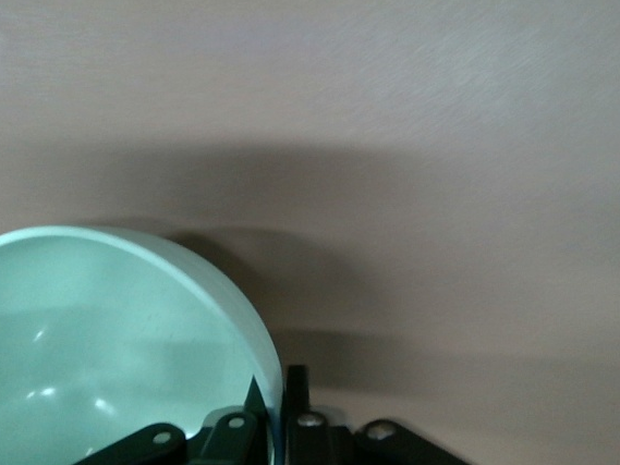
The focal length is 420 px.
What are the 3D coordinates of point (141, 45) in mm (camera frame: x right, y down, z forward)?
(-64, -71, 158)

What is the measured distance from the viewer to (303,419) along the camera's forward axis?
0.118m

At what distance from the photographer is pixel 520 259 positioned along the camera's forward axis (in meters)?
0.162

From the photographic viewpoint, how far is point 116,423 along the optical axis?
0.588ft

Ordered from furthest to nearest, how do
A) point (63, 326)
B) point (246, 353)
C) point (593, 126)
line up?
point (63, 326) → point (593, 126) → point (246, 353)

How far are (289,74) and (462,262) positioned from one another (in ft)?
0.321

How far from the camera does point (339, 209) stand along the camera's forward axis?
0.541 ft

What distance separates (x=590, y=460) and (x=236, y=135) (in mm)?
202

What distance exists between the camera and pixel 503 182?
155 mm

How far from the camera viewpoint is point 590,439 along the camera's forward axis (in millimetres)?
178

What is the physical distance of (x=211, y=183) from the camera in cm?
16.8

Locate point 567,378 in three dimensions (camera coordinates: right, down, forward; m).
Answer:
(0.106, 0.060, 0.172)

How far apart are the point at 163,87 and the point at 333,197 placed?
7.8cm

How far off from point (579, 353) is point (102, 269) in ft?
0.638

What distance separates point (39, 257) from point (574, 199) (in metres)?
0.199

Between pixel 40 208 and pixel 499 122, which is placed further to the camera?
pixel 40 208

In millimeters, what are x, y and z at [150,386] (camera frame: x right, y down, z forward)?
(-69, 67, 183)

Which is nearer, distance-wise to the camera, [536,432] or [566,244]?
[566,244]

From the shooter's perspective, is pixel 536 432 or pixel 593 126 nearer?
pixel 593 126

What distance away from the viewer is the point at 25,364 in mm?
166

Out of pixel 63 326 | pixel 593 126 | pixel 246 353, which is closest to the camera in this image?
pixel 246 353

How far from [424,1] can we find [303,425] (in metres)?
0.141

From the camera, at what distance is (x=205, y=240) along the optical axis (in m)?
0.174
